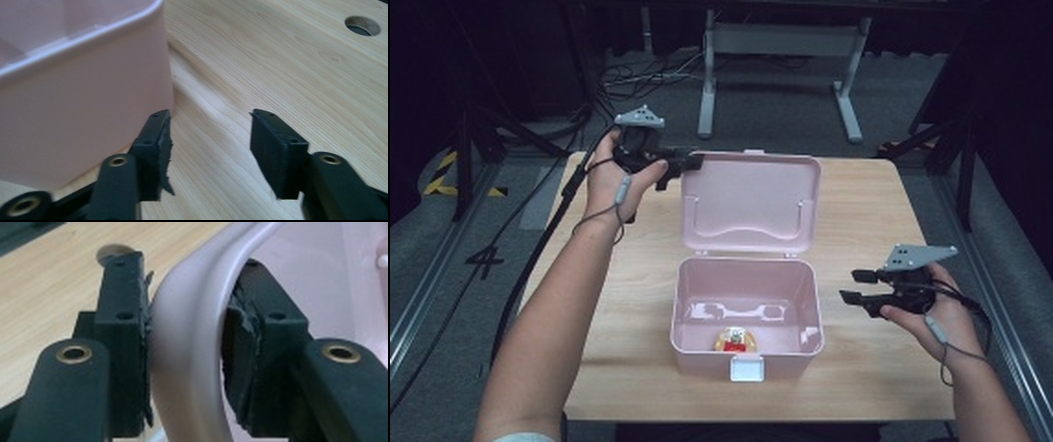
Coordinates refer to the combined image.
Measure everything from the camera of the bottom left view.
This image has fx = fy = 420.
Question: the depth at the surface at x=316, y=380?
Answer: It's about 2.9in away.

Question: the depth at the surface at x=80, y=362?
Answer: It's about 2.8in away.

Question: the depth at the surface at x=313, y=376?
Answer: It's about 2.9in away.

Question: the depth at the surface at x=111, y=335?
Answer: It's about 3.2in away.

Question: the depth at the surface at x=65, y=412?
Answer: It's about 2.4in away.

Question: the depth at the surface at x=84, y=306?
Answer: It's about 16.1in away.

